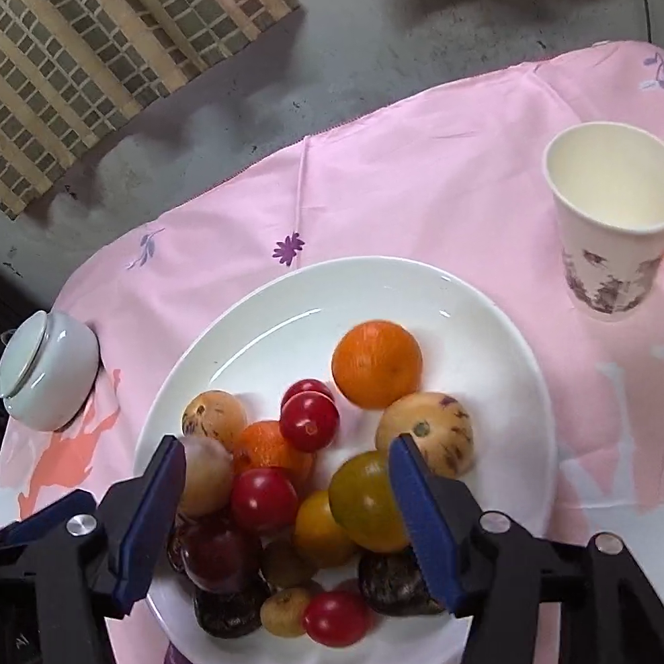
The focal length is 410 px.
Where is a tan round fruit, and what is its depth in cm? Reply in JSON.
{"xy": [437, 422], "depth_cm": 17.0}
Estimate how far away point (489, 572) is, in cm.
6.4
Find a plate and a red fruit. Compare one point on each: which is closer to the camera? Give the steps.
Plate: pixel (277, 337), depth: about 28.4 cm
Red fruit: pixel (311, 416), depth: about 21.3 cm
Compare the depths: 21.3 < 28.4
Closer: red fruit
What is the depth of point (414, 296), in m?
0.231
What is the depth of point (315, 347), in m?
0.268
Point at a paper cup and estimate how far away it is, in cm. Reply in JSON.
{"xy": [624, 191], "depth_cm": 14.5}
